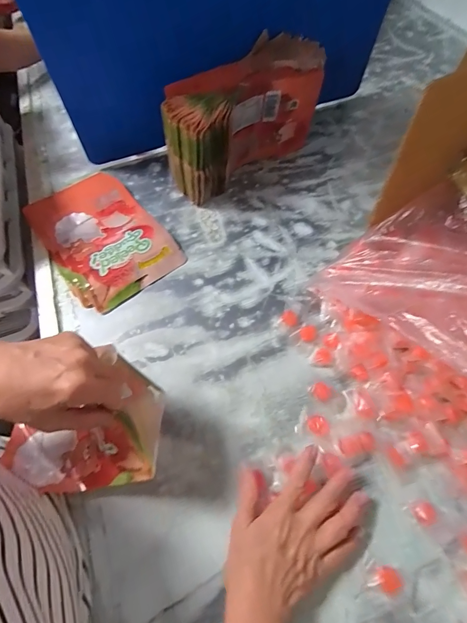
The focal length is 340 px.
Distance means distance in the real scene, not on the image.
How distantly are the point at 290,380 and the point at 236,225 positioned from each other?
27.4cm

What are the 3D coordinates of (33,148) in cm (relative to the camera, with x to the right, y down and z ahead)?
(-41.3, -33.6, 66.9)

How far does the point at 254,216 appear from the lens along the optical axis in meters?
0.584

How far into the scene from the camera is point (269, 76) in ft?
1.677

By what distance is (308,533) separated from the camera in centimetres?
35.5

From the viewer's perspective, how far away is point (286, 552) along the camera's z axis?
1.100 ft

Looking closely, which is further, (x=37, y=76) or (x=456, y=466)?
(x=37, y=76)

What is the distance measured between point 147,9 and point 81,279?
352 mm

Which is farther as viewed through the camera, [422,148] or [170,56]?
[170,56]

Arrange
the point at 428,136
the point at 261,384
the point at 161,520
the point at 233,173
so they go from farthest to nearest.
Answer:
the point at 233,173, the point at 261,384, the point at 161,520, the point at 428,136

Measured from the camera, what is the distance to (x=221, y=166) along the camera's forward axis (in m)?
0.546

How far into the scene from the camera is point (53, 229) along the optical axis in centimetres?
56.1

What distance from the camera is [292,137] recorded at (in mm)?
621

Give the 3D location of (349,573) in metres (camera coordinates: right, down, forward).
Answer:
(0.117, 0.265, 0.371)

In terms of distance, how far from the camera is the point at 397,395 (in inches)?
16.81

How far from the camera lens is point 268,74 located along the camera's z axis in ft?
1.676

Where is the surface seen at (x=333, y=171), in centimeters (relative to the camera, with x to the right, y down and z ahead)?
(18.8, -26.6, 63.3)

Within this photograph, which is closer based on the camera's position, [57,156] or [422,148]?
[422,148]

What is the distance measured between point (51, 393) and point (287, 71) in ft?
1.853

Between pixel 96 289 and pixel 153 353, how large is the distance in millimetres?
135

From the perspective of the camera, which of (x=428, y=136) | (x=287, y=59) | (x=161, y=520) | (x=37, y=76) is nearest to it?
(x=428, y=136)

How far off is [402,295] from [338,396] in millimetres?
146

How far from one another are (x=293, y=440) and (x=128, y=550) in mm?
214
